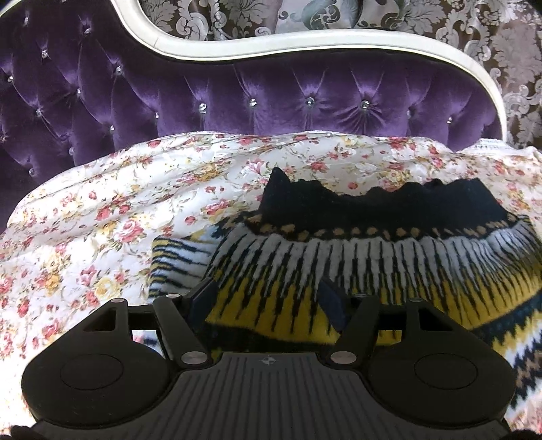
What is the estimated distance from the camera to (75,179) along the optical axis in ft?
1.056

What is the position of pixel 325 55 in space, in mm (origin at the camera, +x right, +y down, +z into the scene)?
(91, -274, 331)

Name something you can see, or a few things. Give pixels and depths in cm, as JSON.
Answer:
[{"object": "bed", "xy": [102, 210], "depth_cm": 26.0}, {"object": "sweater", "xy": [390, 257], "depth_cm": 16.9}]

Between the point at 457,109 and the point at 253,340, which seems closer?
the point at 253,340

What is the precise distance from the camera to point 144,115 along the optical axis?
0.384 m

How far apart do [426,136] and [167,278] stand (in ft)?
1.500

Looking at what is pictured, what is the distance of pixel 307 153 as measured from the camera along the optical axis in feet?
1.053

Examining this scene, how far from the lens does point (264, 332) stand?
0.142m

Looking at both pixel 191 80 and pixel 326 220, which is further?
pixel 191 80

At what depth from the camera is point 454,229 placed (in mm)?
186

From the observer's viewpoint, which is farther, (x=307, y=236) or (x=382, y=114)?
(x=382, y=114)

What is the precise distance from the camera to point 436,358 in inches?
2.03

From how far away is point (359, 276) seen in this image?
163 millimetres

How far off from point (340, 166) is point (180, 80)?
0.305 m

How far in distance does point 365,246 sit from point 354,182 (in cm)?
12.2

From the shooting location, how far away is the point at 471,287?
0.140 meters

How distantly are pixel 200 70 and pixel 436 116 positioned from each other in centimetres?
42.2

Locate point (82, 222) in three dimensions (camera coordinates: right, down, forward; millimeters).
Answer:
(-230, -4, 250)
